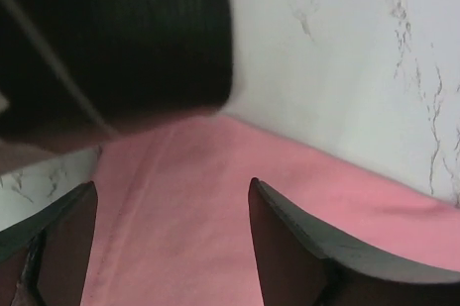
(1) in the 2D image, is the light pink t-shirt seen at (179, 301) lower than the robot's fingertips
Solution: yep
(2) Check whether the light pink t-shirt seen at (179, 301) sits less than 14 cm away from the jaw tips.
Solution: yep
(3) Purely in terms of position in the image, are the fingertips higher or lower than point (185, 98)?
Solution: lower
